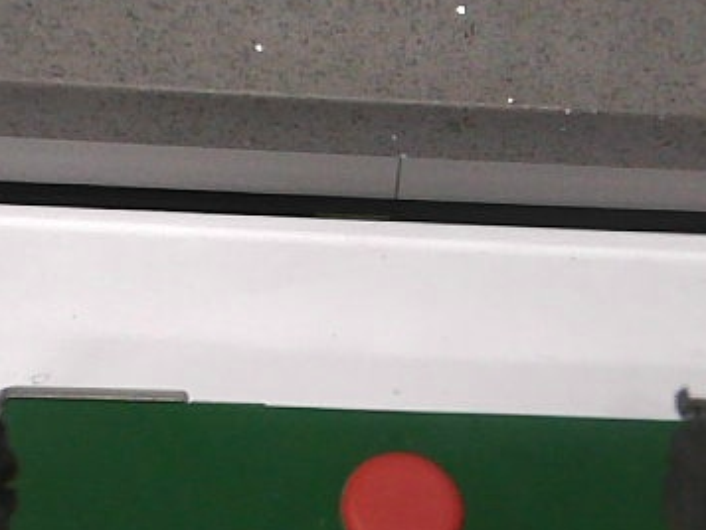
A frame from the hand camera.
### Going by depth from the camera, is point <671, 495> the nearer one relative to point <236, 226>?
yes

### What depth does the camera see point <155, 175> at? Answer in millimetres. Number only.
547

### Depth estimate for point <548, 374>, please. Answer in millimetres. Number only.
499

### what is distance of point <299, 434> to the camera
Answer in millimetres. Number only.
396

### How far is point <552, 50> located from point <299, 434>? Answer in millimetres. Number only.
255

